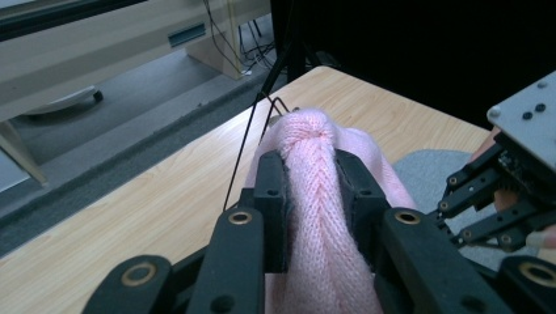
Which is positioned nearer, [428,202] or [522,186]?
[522,186]

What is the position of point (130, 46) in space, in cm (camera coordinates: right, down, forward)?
(-66.3, -49.7, 126.6)

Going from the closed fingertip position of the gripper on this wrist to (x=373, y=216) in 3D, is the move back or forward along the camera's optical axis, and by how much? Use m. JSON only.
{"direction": "back", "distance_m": 0.035}

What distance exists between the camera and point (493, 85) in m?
1.177

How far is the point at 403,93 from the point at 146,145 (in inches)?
53.22

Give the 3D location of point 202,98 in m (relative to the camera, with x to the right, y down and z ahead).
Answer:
(-0.446, -0.344, 1.673)

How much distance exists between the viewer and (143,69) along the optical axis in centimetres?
191.4

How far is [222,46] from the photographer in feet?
5.581

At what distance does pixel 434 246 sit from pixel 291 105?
1.897 ft

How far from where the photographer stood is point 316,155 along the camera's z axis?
0.094m

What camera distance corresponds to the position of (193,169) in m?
0.502

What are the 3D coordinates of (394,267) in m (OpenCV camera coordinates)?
(0.028, 0.027, 0.070)

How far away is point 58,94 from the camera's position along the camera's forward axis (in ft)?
3.796

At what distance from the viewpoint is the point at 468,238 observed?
0.673 ft

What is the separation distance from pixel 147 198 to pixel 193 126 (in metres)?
1.090

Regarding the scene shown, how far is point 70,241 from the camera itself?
0.411 m

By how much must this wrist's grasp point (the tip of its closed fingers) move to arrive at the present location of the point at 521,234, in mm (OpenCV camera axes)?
(152, 44, 74)

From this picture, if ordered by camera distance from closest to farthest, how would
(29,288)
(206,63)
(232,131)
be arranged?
(29,288) → (232,131) → (206,63)

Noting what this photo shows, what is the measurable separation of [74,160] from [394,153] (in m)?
1.454

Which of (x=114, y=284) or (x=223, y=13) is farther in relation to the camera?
(x=223, y=13)

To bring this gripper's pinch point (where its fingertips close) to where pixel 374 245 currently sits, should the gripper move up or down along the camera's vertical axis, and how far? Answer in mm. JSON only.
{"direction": "down", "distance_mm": 17}

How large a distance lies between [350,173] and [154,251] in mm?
387

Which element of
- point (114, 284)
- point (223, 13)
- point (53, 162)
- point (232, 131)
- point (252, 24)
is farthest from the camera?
point (252, 24)

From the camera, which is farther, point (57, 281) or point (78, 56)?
point (78, 56)

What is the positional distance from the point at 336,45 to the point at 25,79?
1.456m

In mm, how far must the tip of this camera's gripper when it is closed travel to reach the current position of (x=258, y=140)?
440

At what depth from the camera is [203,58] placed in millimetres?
1923
